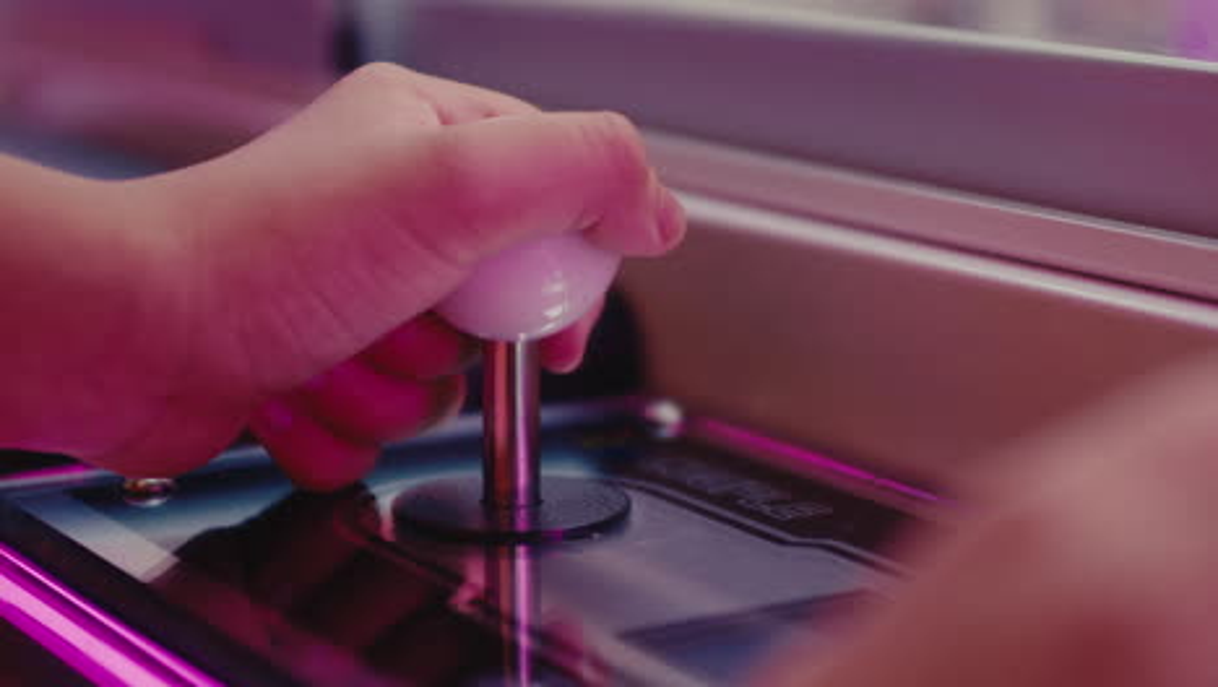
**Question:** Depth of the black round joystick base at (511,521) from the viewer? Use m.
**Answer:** 0.44 meters.

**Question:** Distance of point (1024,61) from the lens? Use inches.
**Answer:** 20 inches.

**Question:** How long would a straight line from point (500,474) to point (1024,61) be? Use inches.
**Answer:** 6 inches.

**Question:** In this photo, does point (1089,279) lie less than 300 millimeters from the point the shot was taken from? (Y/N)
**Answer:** N.

